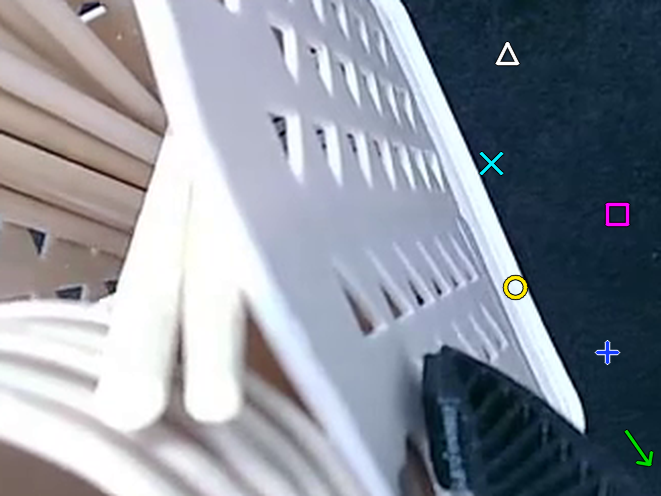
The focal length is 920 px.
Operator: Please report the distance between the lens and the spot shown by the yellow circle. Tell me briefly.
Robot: Around 7.9in.
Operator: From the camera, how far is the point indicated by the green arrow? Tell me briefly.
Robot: Looks like 8.2in.
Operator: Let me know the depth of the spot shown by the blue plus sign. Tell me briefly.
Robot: Roughly 8.1in from the viewpoint.
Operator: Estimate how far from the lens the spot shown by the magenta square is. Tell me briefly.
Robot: The spot shown by the magenta square sits about 8.0in away.
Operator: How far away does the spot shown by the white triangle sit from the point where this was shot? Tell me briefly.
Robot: It's 8.1in away.
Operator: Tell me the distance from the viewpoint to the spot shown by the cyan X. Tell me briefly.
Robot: The depth is 8.2in.
